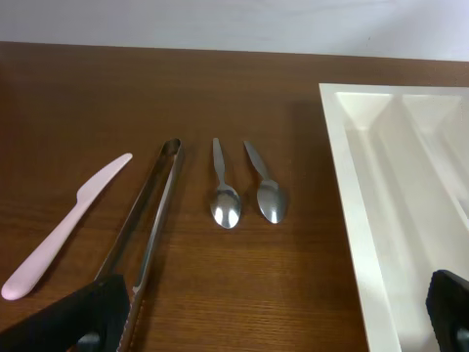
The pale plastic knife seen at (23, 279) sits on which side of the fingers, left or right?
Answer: Left.
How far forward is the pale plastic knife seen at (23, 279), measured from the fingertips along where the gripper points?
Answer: 4.3 in.
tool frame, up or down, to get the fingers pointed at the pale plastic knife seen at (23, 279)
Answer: Down.
